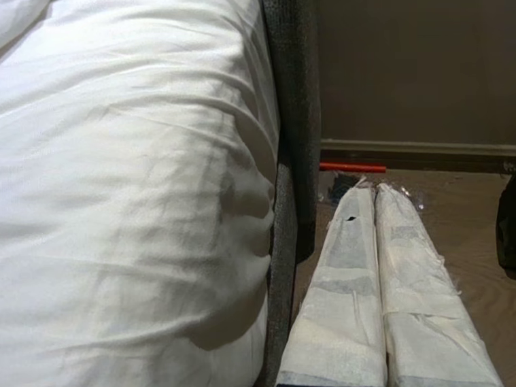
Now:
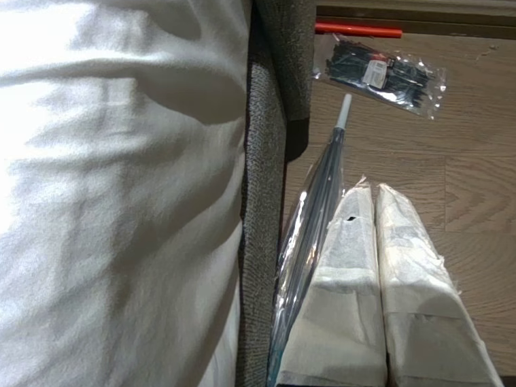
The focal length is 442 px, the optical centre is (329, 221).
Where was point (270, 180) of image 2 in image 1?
[287, 249]
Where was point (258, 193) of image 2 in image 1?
[280, 247]
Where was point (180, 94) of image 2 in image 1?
[249, 138]
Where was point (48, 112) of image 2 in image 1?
[197, 119]
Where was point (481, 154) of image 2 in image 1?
[457, 254]
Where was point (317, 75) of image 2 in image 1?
[320, 198]
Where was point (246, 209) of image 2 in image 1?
[272, 250]
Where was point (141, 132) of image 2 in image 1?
[232, 145]
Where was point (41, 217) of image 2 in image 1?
[192, 159]
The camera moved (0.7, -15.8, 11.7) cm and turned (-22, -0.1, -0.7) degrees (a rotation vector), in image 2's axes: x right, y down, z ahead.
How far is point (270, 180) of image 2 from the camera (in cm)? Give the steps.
Match in image 1: (287, 249)
Lens distortion: small
With the camera's turn undone = (287, 249) rotated by (22, 0.1, 0.7) degrees = (286, 74)
Shift in y = 74 - 180 = -106 px
Pixels from centre = 74 - 221 = -147 px
Depth = (focal length * move down - pixels from centre * move ahead) / shift = (442 * (-15.8) - (-147) * 11.7) / (-106) = (-6983.6 - (-1719.9)) / (-106) = -5263.7 / (-106) = 49.7 cm
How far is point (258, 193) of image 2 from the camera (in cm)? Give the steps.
Match in image 1: (280, 247)
Lens distortion: small
With the camera's turn undone = (280, 247) rotated by (22, 0.1, 0.7) degrees = (279, 71)
Shift in y = 71 - 193 = -122 px
Pixels from centre = 71 - 221 = -150 px
Depth = (focal length * move down - pixels from centre * move ahead) / shift = (442 * (-15.8) - (-150) * 11.7) / (-122) = (-6983.6 - (-1755)) / (-122) = -5228.6 / (-122) = 42.9 cm
